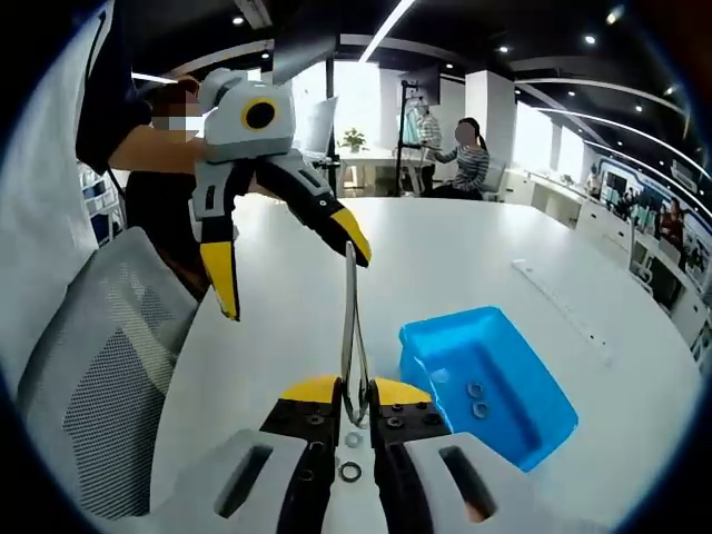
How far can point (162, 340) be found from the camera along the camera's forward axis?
221mm

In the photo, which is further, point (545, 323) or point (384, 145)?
point (384, 145)

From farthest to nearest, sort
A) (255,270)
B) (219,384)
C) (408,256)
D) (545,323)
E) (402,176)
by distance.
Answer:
1. (402,176)
2. (408,256)
3. (255,270)
4. (545,323)
5. (219,384)

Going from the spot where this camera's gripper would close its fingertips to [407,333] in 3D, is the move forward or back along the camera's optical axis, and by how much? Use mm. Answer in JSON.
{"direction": "forward", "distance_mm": 76}

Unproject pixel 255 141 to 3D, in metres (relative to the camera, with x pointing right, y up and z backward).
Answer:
(-0.082, 0.104, -0.154)

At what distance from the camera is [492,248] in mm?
465

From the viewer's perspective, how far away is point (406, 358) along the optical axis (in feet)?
0.656

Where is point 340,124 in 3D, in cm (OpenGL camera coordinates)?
(-27.7, 246.1, -334.1)

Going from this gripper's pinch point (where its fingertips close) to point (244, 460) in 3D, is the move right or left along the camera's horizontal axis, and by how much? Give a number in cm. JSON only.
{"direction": "left", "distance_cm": 3.6}

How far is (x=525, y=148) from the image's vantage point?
11.073 feet

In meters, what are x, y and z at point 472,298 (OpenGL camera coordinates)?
(0.173, -0.040, -0.324)

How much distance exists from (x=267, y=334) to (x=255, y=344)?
2.1cm

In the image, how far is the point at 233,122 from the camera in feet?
0.425

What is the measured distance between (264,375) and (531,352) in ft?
0.881

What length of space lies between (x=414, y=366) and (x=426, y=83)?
1.966 meters

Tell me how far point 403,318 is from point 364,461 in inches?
7.13

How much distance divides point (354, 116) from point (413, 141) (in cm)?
233.8

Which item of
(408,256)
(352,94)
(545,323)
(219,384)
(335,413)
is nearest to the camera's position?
(335,413)

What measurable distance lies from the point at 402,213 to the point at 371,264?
0.968ft

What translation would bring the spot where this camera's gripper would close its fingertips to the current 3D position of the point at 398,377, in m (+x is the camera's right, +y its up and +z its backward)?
(0.038, -0.045, -0.093)

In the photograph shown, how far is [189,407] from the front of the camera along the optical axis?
163mm

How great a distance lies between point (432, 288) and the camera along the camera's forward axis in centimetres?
34.5

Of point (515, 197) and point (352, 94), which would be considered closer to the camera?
point (515, 197)

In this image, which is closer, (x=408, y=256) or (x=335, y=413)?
(x=335, y=413)

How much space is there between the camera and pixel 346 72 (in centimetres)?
292.5

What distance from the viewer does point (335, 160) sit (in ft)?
2.924

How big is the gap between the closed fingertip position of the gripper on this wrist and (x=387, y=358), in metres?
0.121
